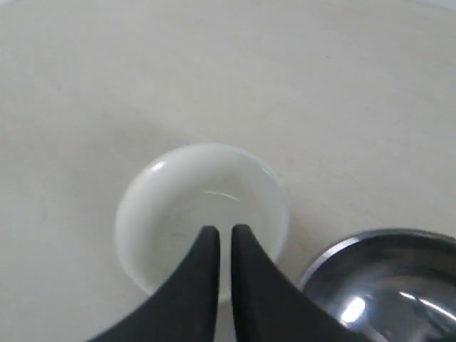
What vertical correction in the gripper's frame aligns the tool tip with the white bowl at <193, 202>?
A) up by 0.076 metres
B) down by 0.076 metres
B)

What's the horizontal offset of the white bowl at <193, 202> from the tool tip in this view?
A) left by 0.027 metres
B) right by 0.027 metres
A)

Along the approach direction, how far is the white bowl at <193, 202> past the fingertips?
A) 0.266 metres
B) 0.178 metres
B)

